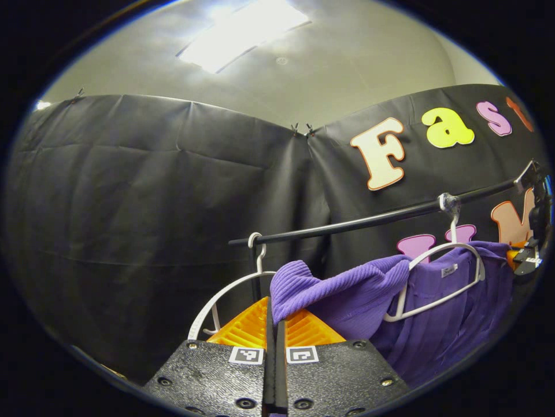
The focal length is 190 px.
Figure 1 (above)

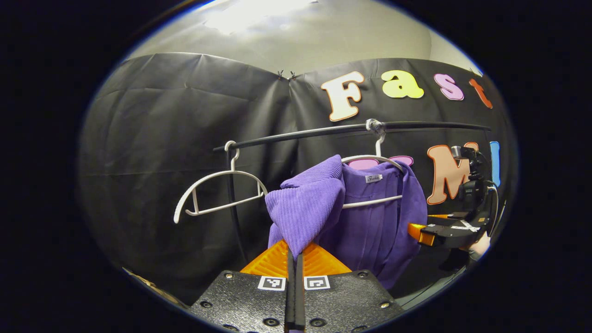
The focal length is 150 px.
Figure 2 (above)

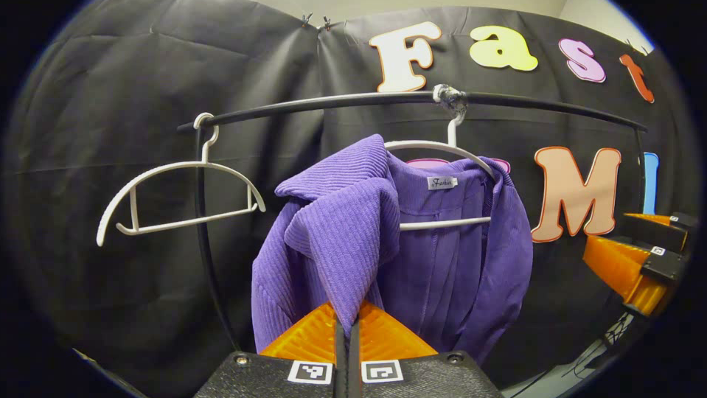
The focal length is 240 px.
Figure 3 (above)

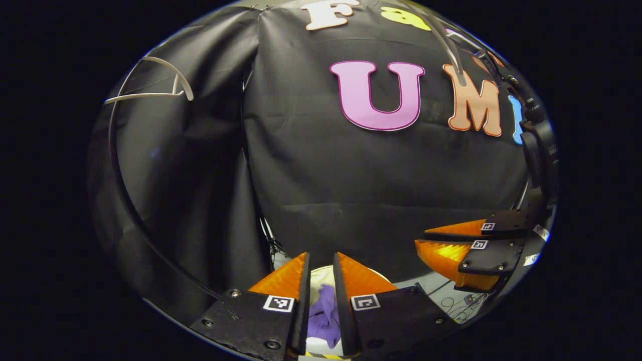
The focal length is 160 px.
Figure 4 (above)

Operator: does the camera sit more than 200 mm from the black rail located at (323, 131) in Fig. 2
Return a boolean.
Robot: true
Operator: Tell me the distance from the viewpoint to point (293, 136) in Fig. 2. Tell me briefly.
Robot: Approximately 322 mm.
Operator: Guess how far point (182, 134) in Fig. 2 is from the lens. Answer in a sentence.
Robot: It's about 417 mm away.
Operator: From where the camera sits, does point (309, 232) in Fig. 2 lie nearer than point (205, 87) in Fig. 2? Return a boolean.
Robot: true
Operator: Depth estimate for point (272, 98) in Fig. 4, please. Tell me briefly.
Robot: Somewhere near 451 mm.
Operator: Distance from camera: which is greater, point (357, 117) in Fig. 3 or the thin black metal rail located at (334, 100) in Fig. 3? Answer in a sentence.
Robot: Point (357, 117) in Fig. 3 is more distant.
